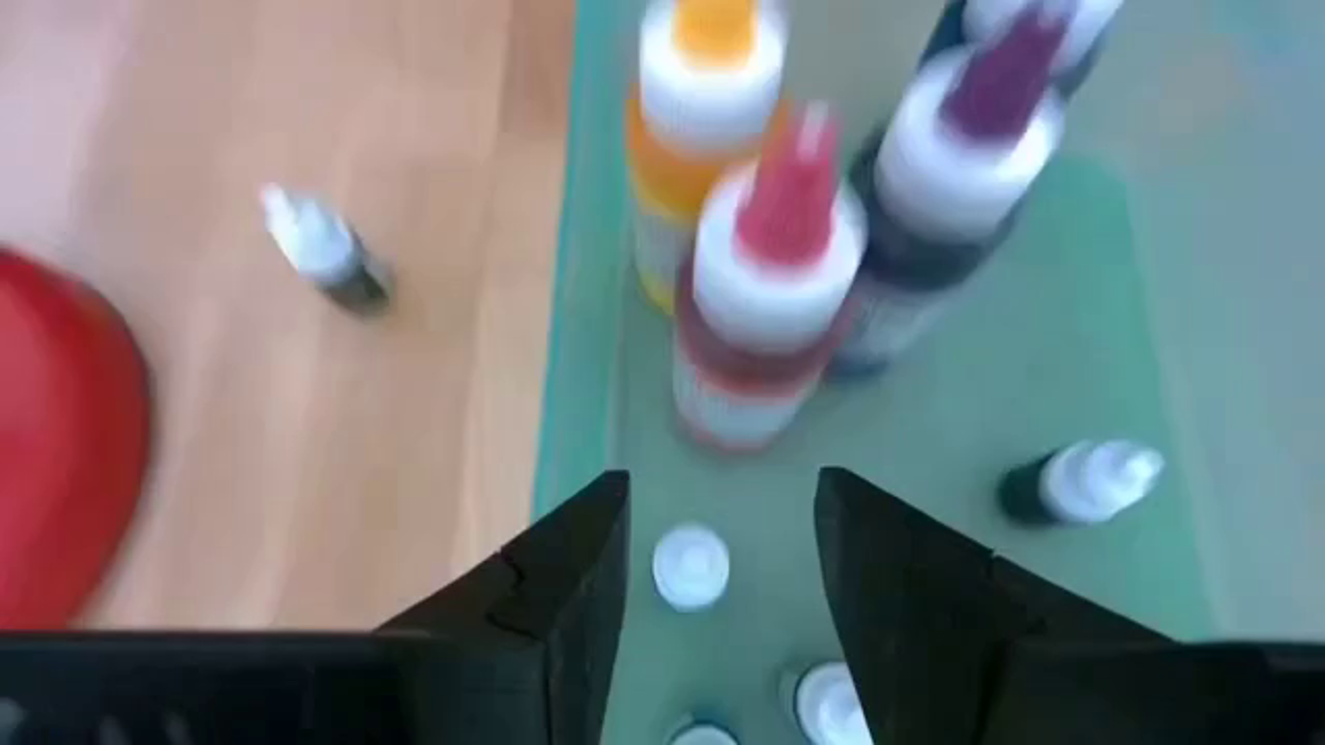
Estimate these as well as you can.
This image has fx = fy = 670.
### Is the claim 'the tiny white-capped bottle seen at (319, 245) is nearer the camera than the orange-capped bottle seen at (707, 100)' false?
yes

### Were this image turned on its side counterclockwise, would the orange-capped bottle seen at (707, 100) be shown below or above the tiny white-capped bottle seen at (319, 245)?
above

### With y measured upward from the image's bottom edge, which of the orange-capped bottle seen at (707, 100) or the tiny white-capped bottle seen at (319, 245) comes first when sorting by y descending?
the orange-capped bottle

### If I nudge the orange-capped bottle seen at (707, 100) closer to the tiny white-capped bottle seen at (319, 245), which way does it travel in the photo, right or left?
left

